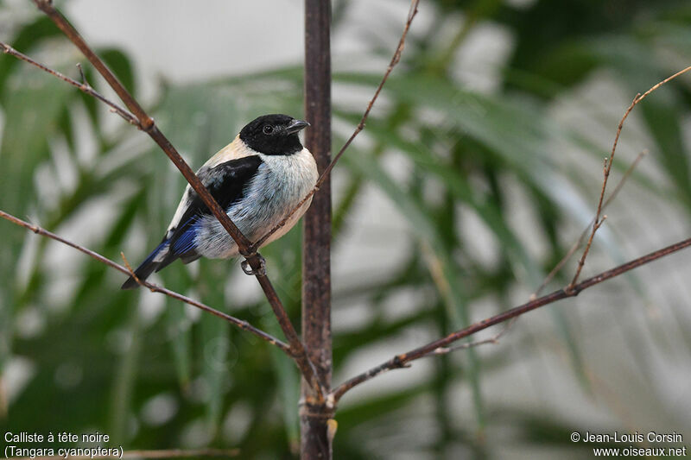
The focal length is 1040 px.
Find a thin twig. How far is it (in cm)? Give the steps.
Location: (587, 228)
Endpoints: (534, 299), (646, 150)
Apparent span = √((646 - 534)² + (299 - 150)²) = 186 px
Physical span ≈ 9.7 cm
Depth = focal length × physical span / apparent span = 1040 × 9.7 / 186 = 54.2 cm
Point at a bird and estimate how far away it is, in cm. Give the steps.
Location: (241, 193)
Endpoints: (122, 288), (308, 124)
Apparent span = √((308 - 122)² + (288 - 124)²) = 248 px
Physical span ≈ 12.3 cm
Depth = focal length × physical span / apparent span = 1040 × 12.3 / 248 = 51.6 cm
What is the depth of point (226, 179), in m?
0.51
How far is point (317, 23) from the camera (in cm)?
50.7
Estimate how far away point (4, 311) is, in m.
0.72
